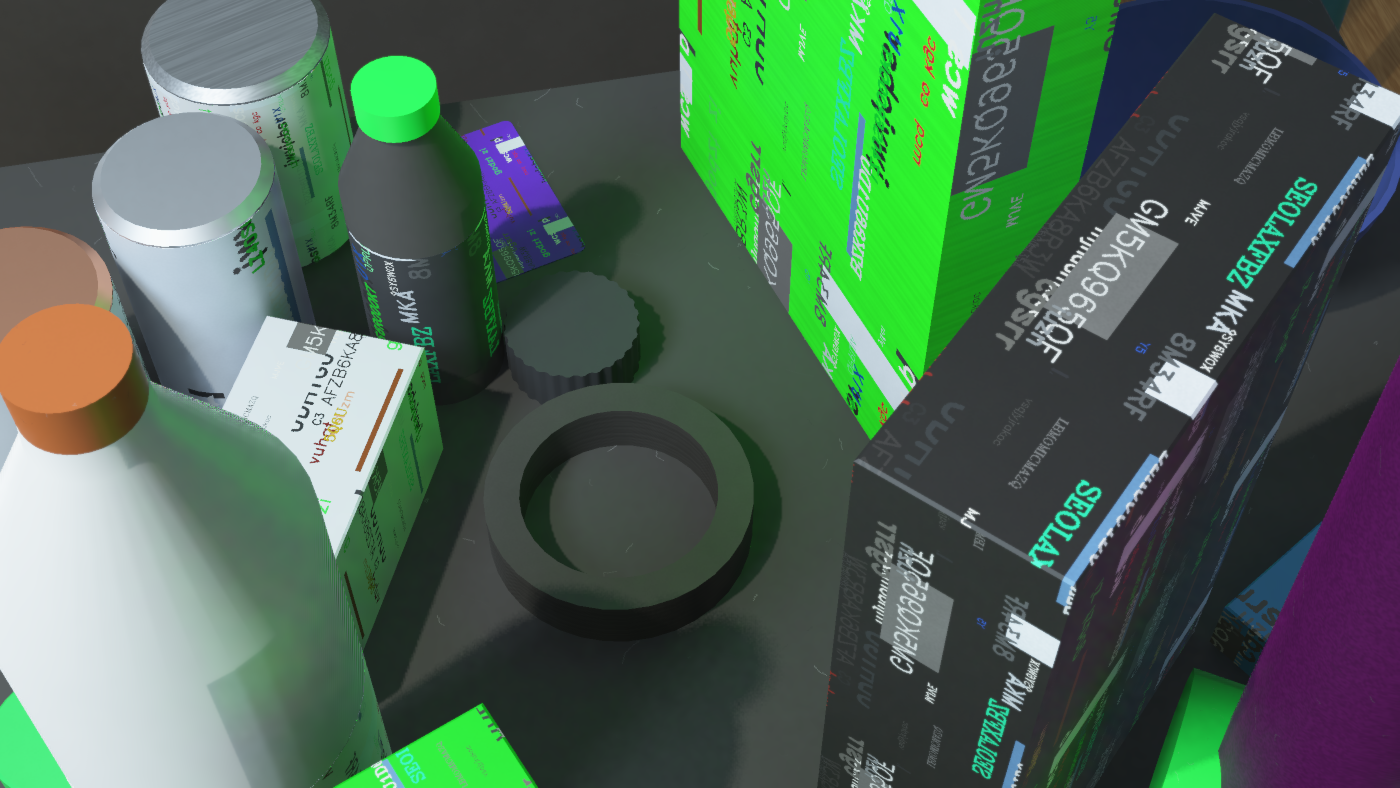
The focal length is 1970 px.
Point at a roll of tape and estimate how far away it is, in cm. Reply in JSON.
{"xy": [607, 426], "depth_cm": 78.1}
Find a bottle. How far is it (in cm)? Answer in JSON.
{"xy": [421, 229], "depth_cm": 71.7}
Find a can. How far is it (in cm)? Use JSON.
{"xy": [265, 91], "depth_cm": 76.0}
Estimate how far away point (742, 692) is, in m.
0.728
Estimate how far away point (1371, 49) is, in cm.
225.0
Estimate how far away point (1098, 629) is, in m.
0.495
